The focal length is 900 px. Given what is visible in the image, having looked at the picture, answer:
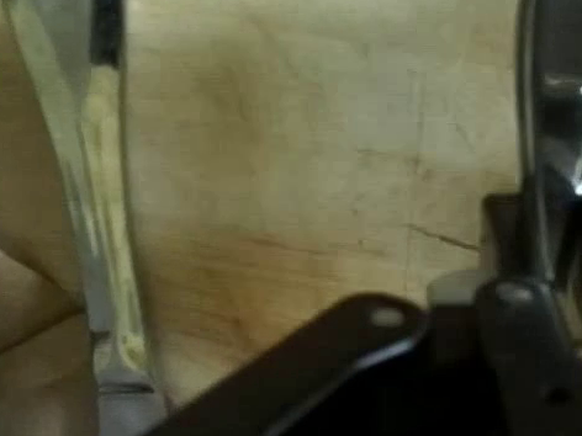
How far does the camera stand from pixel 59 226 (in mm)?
199

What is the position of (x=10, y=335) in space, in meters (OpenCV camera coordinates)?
(-0.061, 0.026, 0.209)

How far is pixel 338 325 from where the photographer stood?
119mm

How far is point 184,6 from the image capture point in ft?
0.57

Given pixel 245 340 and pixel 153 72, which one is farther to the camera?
pixel 245 340

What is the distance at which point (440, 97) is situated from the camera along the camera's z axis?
7.06 inches

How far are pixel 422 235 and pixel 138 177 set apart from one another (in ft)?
0.20

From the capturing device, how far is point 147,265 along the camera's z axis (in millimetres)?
204

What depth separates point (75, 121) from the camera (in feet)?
0.60

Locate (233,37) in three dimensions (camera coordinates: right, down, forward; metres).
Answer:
(-0.011, -0.035, 0.177)

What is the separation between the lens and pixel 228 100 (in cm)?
18.3

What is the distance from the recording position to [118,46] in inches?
6.96

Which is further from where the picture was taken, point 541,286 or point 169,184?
point 169,184

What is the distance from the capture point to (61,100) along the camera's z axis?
0.18m

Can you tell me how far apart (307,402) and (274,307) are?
0.10 m

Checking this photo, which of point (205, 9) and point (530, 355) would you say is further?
point (205, 9)

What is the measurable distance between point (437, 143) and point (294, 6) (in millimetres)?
41

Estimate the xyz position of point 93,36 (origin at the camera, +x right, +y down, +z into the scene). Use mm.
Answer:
(-37, -35, 175)

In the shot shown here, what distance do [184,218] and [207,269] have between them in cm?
1.3

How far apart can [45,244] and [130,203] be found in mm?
21

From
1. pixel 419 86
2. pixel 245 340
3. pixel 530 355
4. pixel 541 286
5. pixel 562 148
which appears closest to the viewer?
pixel 530 355

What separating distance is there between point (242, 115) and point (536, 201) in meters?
0.06

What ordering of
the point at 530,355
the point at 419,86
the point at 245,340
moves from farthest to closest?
the point at 245,340 → the point at 419,86 → the point at 530,355
